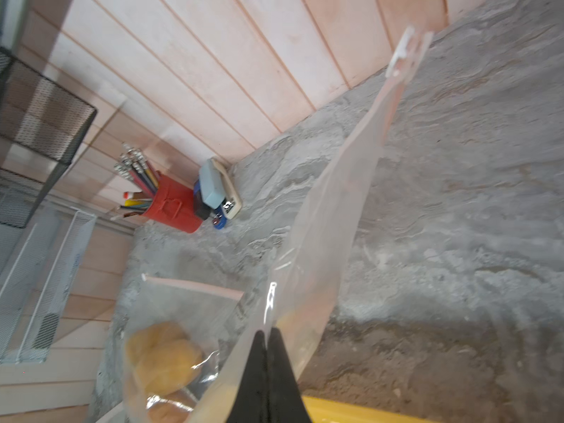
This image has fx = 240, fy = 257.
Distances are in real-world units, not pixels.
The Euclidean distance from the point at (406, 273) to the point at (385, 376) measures 4 inches.
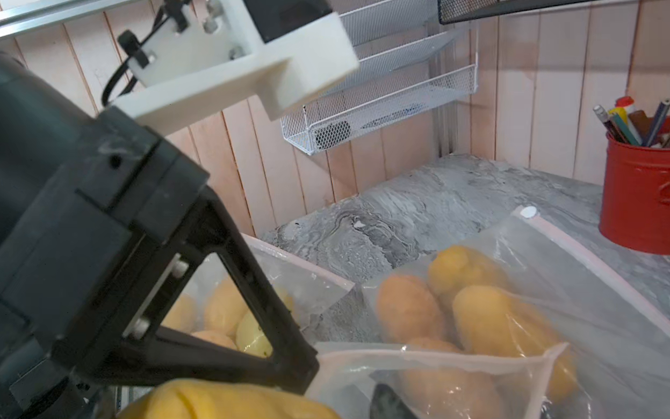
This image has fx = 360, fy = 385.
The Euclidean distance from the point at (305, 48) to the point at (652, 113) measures 25 inches.
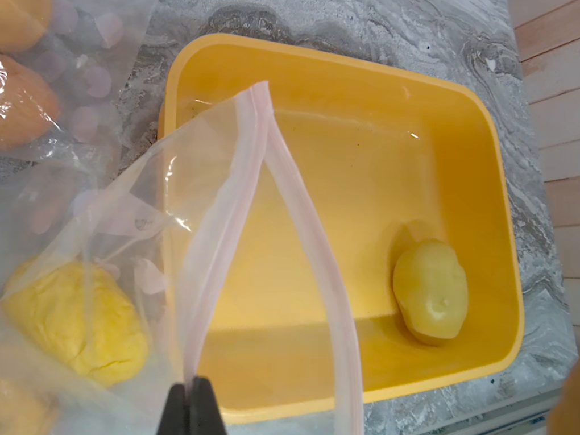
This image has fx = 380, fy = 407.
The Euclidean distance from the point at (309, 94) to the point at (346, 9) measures 5 inches.
